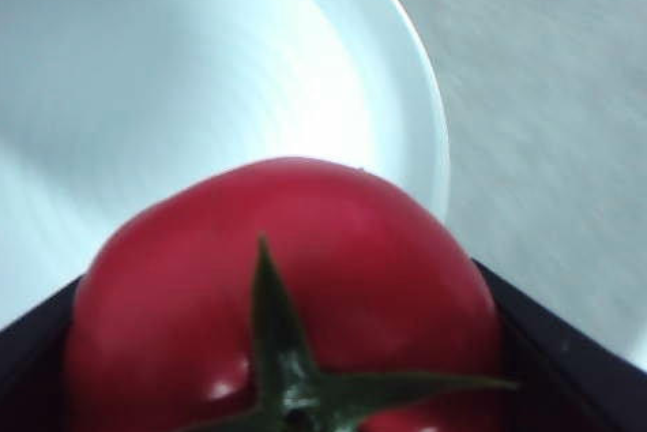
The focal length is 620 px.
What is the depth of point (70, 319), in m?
0.099
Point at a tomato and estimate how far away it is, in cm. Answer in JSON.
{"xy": [390, 296], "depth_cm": 8.9}
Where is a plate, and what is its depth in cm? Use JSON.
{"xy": [138, 30], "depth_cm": 20.8}
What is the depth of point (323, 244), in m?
0.094
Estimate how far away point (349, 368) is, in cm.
8.3
